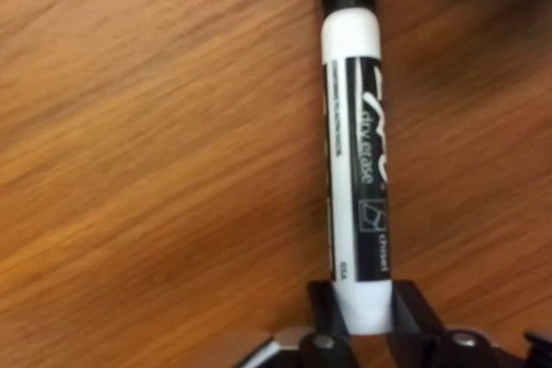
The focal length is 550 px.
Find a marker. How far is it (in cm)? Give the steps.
Location: (351, 29)
Opposite edges: (327, 159), (385, 157)
Span in the image = √((385 − 327)² + (159 − 157)²) = 58 px
True span ≈ 1.7 cm
Distance = focal length × true span ÷ span in the image = 550 × 1.7 ÷ 58 = 16.1 cm
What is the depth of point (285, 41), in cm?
17.8
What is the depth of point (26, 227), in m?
0.191
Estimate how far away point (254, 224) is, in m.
0.191
